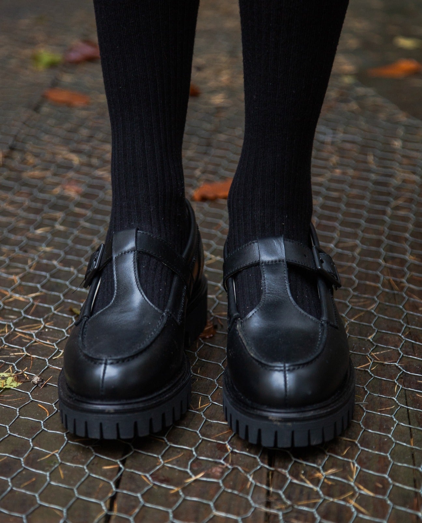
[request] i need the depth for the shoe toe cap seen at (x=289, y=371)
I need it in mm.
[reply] 716
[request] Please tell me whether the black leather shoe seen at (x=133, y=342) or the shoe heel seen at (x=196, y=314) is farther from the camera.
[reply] shoe heel
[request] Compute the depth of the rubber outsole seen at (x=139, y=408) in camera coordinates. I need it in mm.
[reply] 720
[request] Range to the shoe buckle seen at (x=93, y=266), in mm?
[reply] 804
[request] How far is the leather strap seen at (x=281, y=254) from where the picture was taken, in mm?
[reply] 778
